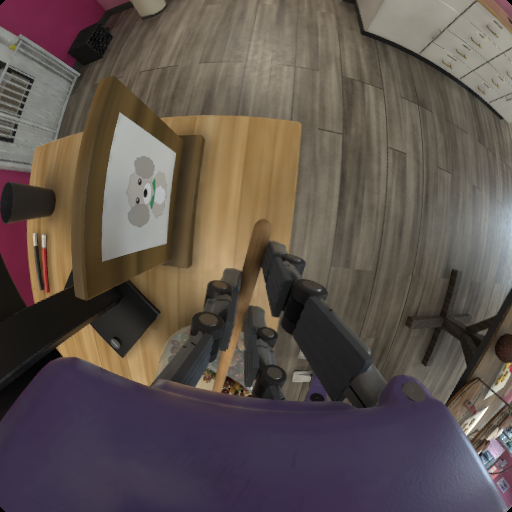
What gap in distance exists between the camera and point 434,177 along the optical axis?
1.037m

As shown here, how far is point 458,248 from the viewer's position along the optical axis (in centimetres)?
110.7

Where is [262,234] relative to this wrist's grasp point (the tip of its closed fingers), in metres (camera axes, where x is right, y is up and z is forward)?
(0.011, 0.041, -0.005)

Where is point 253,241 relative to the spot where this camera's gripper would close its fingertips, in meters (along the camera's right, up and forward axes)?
(0.005, 0.037, -0.002)

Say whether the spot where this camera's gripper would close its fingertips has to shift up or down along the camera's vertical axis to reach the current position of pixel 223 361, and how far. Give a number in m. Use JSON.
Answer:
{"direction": "down", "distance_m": 0.073}

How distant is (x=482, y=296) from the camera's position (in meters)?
1.163

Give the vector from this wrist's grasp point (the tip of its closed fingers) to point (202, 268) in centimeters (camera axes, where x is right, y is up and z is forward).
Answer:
(-7.6, 0.8, 18.2)

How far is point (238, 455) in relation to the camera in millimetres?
19

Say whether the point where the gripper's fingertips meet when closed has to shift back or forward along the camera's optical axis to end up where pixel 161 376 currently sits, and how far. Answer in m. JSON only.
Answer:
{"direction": "back", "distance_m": 0.084}

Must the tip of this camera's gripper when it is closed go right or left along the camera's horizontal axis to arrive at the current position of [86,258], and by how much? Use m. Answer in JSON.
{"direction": "left", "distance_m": 0.119}

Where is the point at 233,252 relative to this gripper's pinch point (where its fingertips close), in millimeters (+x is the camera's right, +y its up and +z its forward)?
(-27, 33, 177)

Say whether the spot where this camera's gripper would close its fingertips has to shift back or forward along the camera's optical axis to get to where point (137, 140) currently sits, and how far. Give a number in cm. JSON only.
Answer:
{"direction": "forward", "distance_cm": 1.9}

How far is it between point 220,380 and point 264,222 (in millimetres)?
170

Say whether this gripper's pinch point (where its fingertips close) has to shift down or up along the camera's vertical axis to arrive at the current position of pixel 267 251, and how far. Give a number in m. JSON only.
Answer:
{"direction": "up", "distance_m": 0.030}

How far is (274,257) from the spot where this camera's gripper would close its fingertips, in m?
0.037

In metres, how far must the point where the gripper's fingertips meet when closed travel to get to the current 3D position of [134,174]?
0.155

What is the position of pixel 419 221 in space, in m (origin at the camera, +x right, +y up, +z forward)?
(1.042, 0.220, 1.091)

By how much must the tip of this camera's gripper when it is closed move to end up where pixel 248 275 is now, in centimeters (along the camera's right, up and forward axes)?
(0.1, 1.4, 0.6)
